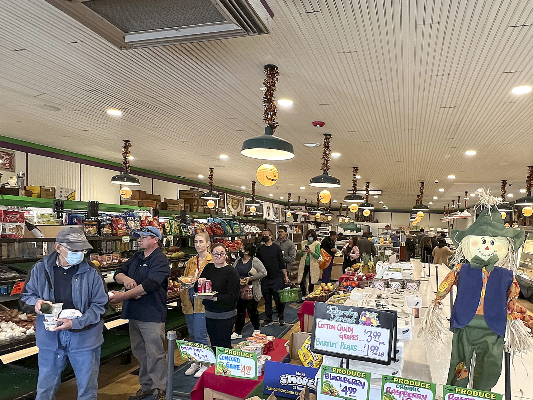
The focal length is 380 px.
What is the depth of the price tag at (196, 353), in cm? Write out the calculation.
Edges: (178, 348), (215, 356)
True size ≈ 17.1 cm
Apparent size = sqrt((215 - 178)^2 + (356 - 348)^2) = 38 px
Distance = focal length * true size / apparent size = 380 * 17.1 / 38 = 171.0 cm
